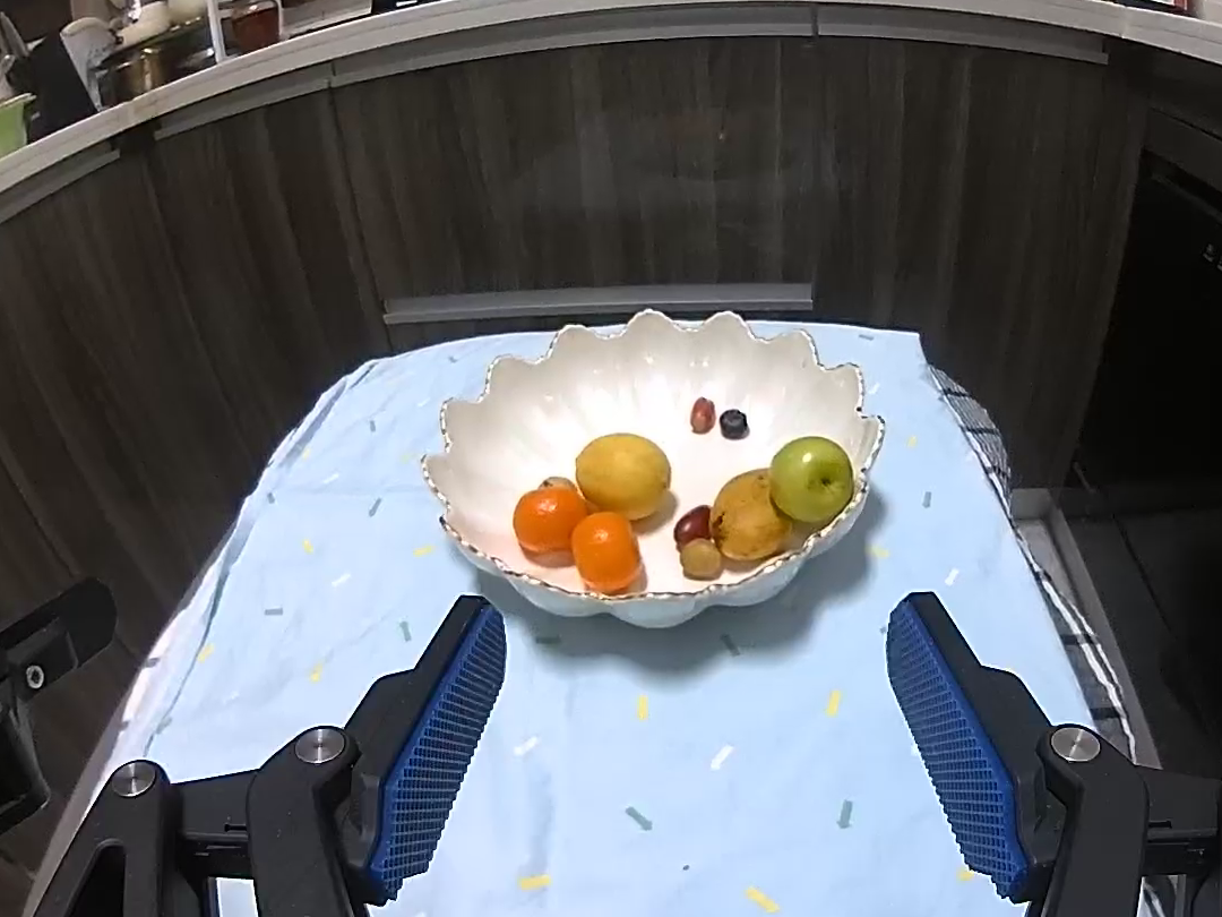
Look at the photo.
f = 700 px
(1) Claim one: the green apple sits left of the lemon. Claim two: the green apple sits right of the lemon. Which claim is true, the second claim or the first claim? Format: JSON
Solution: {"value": "the second claim"}
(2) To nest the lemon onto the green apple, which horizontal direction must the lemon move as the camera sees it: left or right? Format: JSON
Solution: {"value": "right"}
